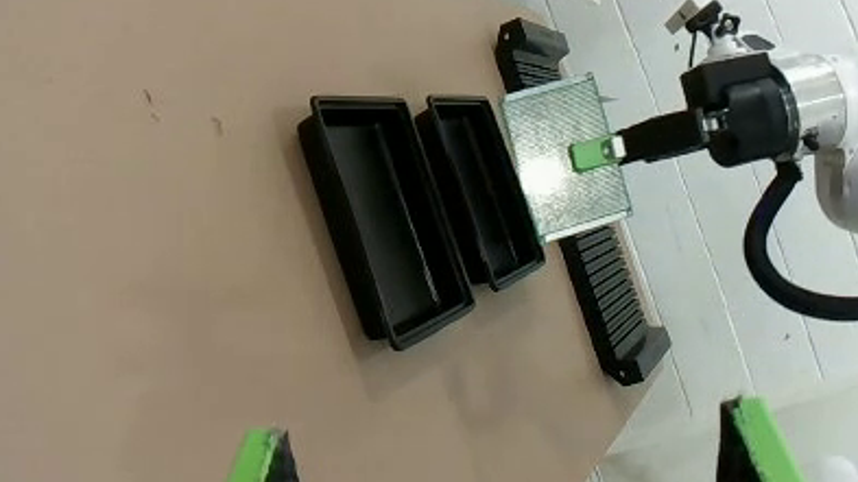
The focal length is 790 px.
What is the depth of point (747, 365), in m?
2.085
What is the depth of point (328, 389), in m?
0.493
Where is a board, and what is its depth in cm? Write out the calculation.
Position in the image: (559, 147)
Opposite edges: (544, 86), (586, 231)
Apparent size = √((586 - 544)² + (231 - 86)²) = 151 px
True size ≈ 11.6 cm
Depth = focal length × true size / apparent size = 790 × 11.6 / 151 = 60.7 cm
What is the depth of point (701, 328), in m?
2.132
